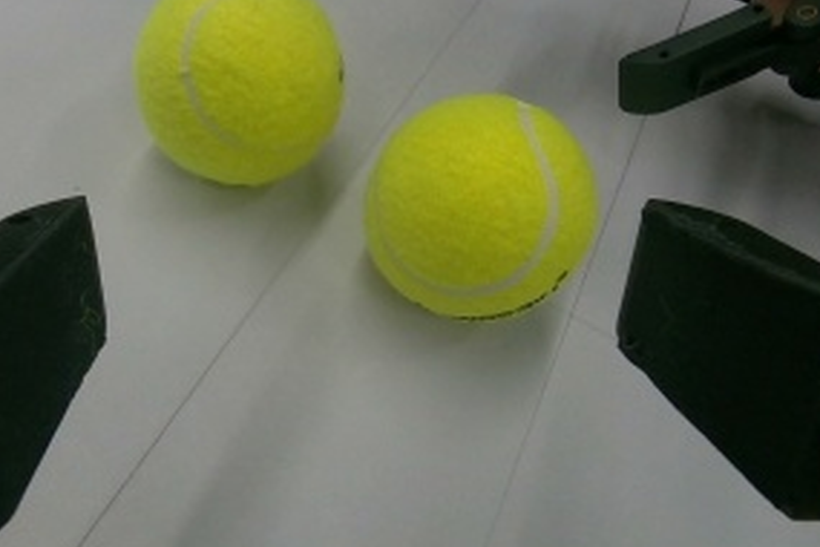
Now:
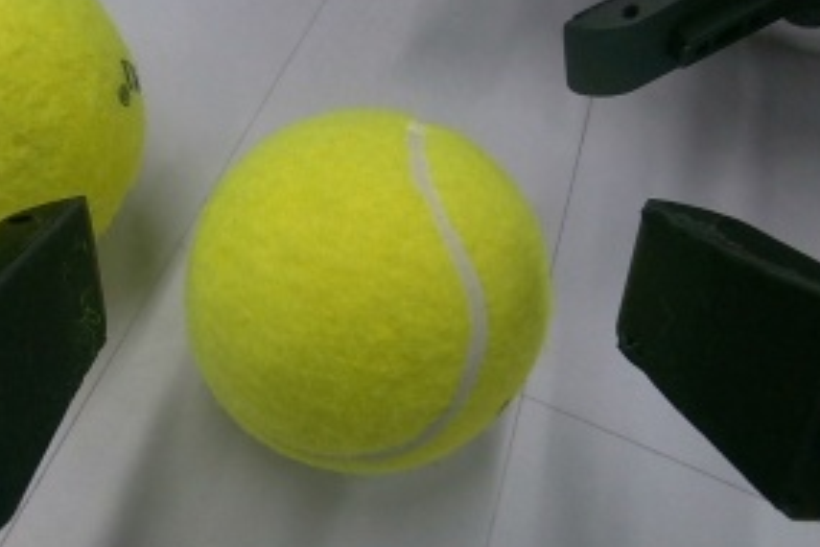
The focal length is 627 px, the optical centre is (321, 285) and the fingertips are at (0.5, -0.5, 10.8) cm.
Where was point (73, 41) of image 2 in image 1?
[324, 38]
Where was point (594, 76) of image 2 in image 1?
[638, 98]
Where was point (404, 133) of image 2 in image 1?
[514, 107]
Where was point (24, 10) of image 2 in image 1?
[303, 17]
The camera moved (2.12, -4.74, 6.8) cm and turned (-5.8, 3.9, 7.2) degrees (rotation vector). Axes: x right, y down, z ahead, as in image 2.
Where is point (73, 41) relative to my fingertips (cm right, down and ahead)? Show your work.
Match in image 1: (324, 38)
Lens distortion: small
Corrected for the turn = (324, 38) rotated by (5.8, -3.9, -7.2) degrees = (244, -35)
Disparity in x = 244 - 73 = 171 px
Pixels from centre = 244 - 321 = -77 px
Depth = (focal length · move right - pixels from centre · move ahead) / disparity = (627 · 2.12 - (-77) · 6.8) / 171 = (1329.24 - (-523.6)) / 171 = 1852.84 / 171 = 10.8 cm
Right of the camera = (x - centre x) · depth / focal length = (73 - 321) · 10.8 / 627 = -4.3 cm
Down from the camera = (y - centre y) · depth / focal length = (41 - 285) · 10.8 / 627 = -4.2 cm
Offset = (right, down, depth) - fingertips = (-4.3, -4.2, 10.8) - (0.5, -0.5, 10.8) = (-4.8, -3.7, 0.0) cm
Between the fingers? no
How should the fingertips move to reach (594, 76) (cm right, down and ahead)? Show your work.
Match in image 1: (638, 98)
Lens distortion: small
Corrected for the turn = (638, 98) rotated by (5.8, -3.9, -7.2) degrees = (567, -3)
Disparity in y = -3 - 76 = -79 px
Pixels from centre = -3 - 285 = -288 px
Depth = (focal length · move down - pixels from centre · move ahead) / disparity = (627 · (-4.74) - (-288) · 6.8) / (-79) = (-2971.98 - (-1958.4)) / (-79) = -1013.58 / (-79) = 12.8 cm
Right of the camera = (x - centre x) · depth / focal length = (594 - 321) · 12.8 / 627 = 5.6 cm
Down from the camera = (y - centre y) · depth / focal length = (76 - 285) · 12.8 / 627 = -4.3 cm
Offset = (right, down, depth) - fingertips = (5.6, -4.3, 12.8) - (0.5, -0.5, 10.8) = (5.1, -3.8, 2.0) cm
Between the fingers? no
